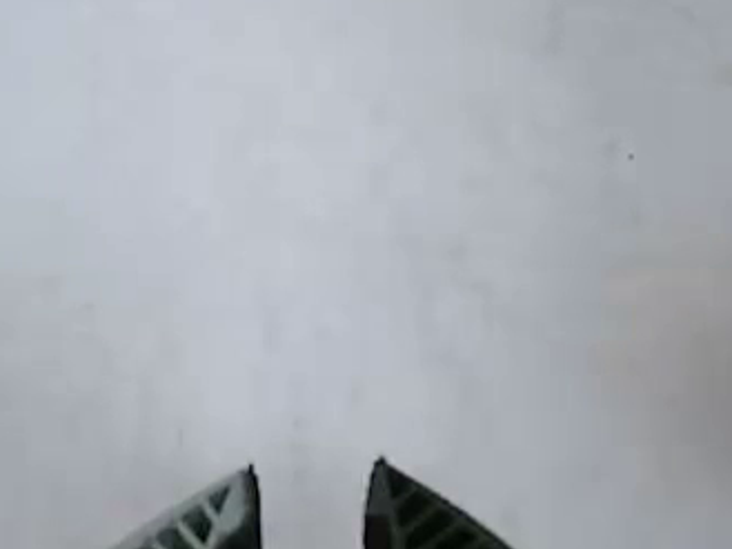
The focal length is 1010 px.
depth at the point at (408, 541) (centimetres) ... 12.0
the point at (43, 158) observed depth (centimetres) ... 22.8
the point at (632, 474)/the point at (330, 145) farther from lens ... point at (330, 145)
